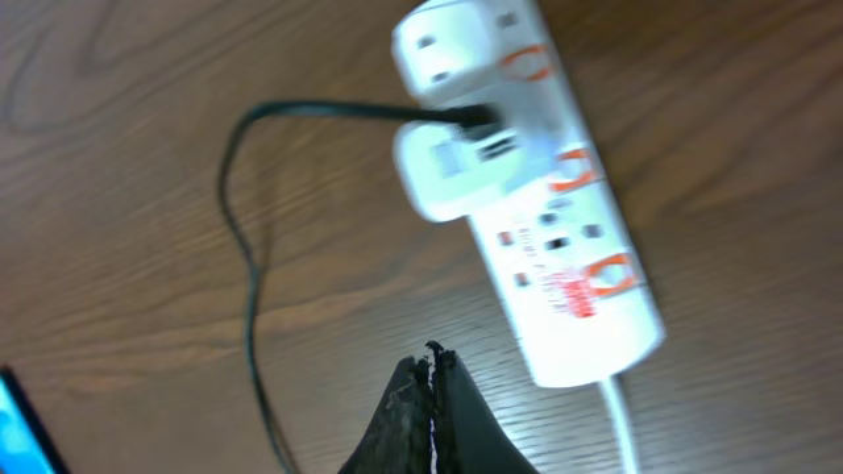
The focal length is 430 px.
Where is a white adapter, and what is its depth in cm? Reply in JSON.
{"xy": [516, 177], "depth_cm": 18.1}
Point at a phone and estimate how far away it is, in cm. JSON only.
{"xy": [28, 449], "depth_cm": 39.2}
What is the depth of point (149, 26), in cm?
30.2
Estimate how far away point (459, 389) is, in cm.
7.5
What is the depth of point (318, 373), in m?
0.292
